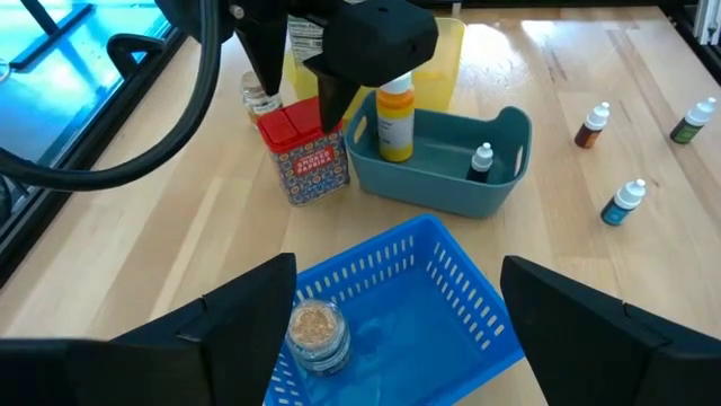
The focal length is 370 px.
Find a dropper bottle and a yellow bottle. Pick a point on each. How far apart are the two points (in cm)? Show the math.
Dropper bottle: at (481, 161), depth ~ 32.4 cm
Yellow bottle: at (394, 113), depth ~ 32.7 cm
Difference across the image ~ 8.9 cm
Depth difference = 32.7 - 32.4 = 0.3 cm
Distance = sqrt(difference across the image**2 + depth difference**2) = sqrt(8.9**2 + 0.3**2) = 8.9 cm
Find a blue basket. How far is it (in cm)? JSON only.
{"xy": [394, 305], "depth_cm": 28.6}
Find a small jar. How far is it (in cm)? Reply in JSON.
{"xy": [316, 333], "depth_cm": 22.1}
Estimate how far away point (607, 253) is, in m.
0.305
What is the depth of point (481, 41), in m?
0.508
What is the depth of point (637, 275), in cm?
29.2
